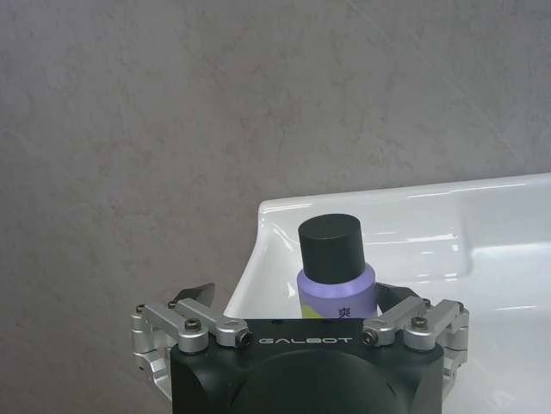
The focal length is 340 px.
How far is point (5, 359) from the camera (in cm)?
60.6
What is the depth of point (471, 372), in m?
0.247
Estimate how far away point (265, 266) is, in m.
0.327
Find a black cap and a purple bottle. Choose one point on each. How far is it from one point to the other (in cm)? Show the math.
Black cap: pixel (331, 246), depth ≈ 17.1 cm
Purple bottle: pixel (336, 280), depth ≈ 17.4 cm
Offset in the image plane ≈ 1.8 cm
Depth offset = 17.4 − 17.1 = 0.3 cm
Distance = √(offset in the image plane² + depth offset²) = √(1.8² + 0.3²) = 1.8 cm
